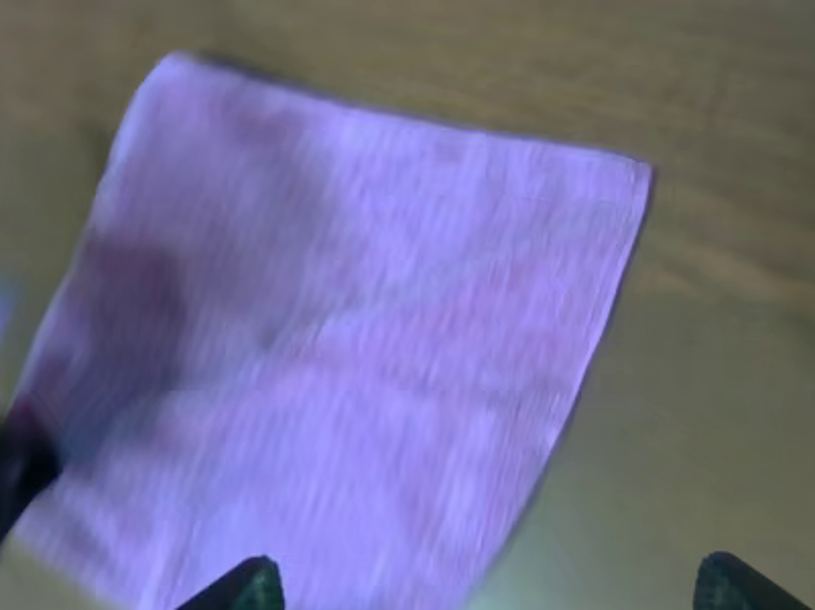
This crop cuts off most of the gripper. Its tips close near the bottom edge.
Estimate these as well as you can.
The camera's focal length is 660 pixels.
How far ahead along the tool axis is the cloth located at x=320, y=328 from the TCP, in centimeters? 25 cm
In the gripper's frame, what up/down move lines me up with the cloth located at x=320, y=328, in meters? down 0.06 m
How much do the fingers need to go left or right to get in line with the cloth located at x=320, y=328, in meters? left 0.09 m
